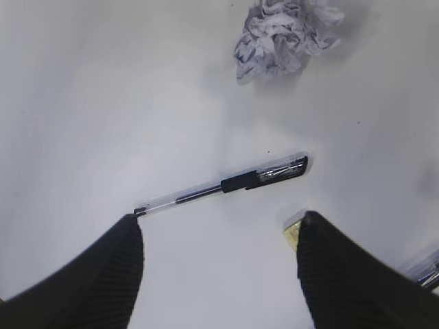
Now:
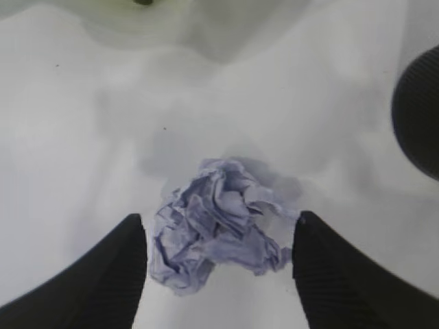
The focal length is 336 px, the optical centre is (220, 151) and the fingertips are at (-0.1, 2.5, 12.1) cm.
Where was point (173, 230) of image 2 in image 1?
[245, 45]
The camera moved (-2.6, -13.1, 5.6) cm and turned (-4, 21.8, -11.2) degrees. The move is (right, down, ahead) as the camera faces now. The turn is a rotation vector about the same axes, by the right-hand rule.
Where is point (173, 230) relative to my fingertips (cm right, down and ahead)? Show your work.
In image 1: (245, 45)
Lens distortion: small
With the camera's turn undone = (245, 45) rotated by (4, -21.8, 11.2) degrees = (138, 9)
Parallax in y = 9 − 230 = -221 px
Pixels from centre = 9 − 151 = -142 px
Depth = (focal length × move down − pixels from centre × move ahead) / parallax = (336 × (-13.1) − (-142) × 5.6) / (-221) = (-4401.6 − (-795.2)) / (-221) = -3606.4 / (-221) = 16.3 cm
Right of the camera = (x − centre x) × depth / focal length = (173 − 220) × 16.3 / 336 = -2.3 cm
Down from the camera = (y − centre y) × depth / focal length = (230 − 151) × 16.3 / 336 = 3.8 cm
Offset = (right, down, depth) − fingertips = (-2.3, 3.8, 16.3) − (-0.1, 2.5, 12.1) = (-2.2, 1.3, 4.2) cm
Is that point where the fingertips would close? no
